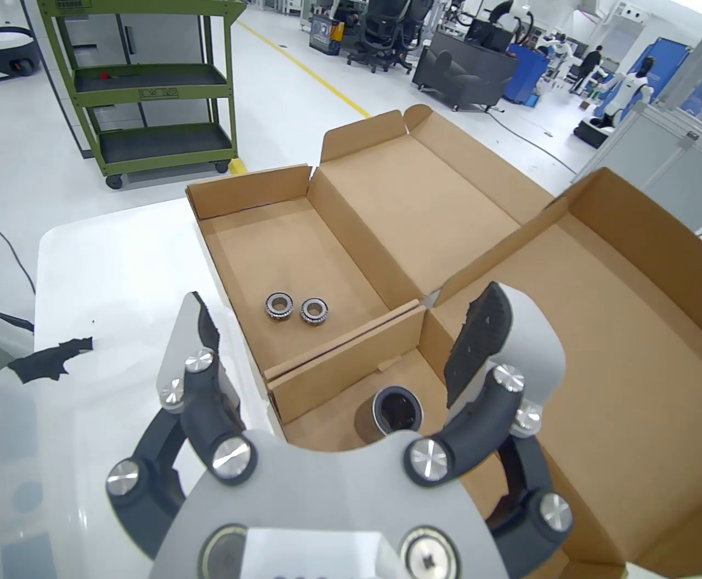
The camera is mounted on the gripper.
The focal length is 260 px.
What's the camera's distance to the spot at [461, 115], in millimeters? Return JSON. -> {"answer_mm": 2906}
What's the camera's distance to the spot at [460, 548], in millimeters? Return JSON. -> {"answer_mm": 44}
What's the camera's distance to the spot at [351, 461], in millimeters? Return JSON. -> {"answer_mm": 57}
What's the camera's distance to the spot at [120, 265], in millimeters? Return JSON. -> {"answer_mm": 366}
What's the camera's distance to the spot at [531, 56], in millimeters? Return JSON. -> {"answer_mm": 3118}
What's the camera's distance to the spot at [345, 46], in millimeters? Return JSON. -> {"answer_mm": 3408}
